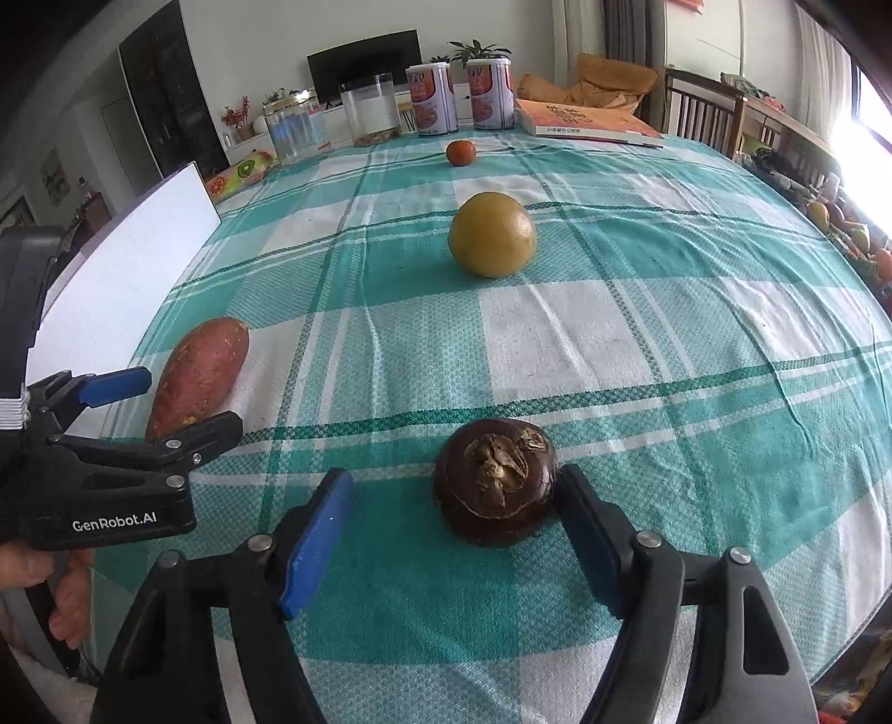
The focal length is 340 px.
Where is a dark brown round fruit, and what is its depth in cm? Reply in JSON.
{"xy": [497, 468], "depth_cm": 9.6}
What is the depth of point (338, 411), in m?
0.15
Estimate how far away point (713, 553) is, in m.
0.09
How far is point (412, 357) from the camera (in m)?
0.16
